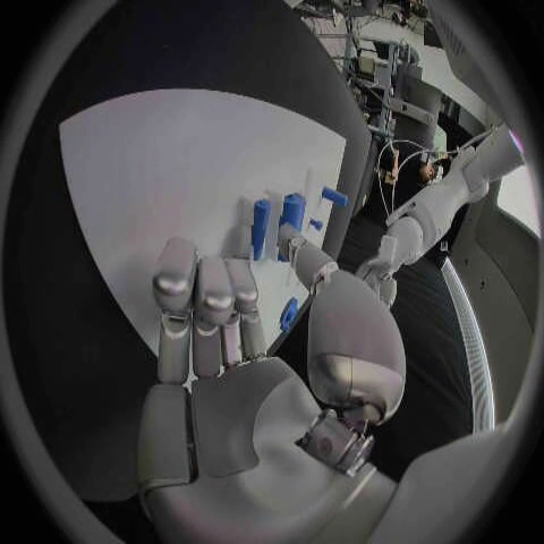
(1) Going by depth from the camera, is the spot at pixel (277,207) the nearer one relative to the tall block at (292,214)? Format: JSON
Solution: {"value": false}
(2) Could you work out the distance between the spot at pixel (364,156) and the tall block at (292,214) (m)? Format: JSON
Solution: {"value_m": 0.547}
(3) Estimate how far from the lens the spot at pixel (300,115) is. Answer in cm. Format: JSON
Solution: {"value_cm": 13.1}
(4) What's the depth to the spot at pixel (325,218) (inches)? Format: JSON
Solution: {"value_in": 12.3}
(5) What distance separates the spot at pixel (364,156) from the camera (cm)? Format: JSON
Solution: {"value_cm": 44.7}
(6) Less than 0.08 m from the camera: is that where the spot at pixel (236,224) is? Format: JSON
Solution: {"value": false}
